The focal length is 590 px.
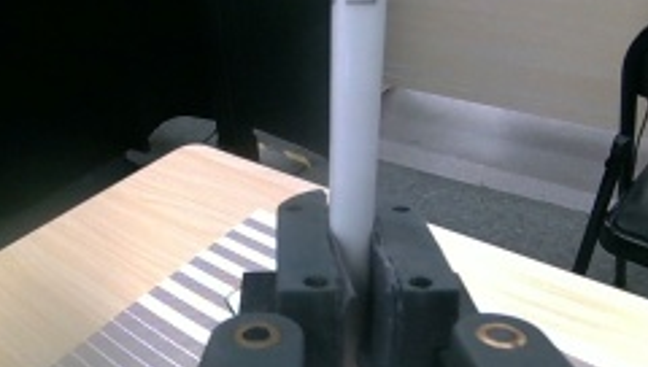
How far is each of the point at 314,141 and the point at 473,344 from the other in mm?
1550

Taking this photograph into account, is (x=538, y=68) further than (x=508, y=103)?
No

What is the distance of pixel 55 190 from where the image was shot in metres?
1.550

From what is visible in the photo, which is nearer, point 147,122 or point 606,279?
point 606,279

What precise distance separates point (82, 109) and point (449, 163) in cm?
110.3

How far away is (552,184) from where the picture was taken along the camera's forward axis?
1.736 meters

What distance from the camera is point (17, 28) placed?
1.323 meters

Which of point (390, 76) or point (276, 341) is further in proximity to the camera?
point (390, 76)

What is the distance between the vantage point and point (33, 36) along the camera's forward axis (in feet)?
4.468

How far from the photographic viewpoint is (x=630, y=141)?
894 mm

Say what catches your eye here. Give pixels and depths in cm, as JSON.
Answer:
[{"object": "chopstick", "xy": [357, 85], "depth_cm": 8.2}]

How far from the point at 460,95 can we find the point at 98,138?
1027mm

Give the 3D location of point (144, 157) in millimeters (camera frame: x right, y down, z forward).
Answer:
(-553, -78, 1775)

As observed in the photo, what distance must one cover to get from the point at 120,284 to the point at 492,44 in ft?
4.306

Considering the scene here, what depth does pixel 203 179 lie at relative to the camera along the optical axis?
2.005 feet

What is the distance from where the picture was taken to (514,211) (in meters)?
1.641

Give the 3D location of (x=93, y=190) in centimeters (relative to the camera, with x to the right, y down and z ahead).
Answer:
(-66.0, 2.0, 163.7)

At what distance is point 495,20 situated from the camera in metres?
1.515
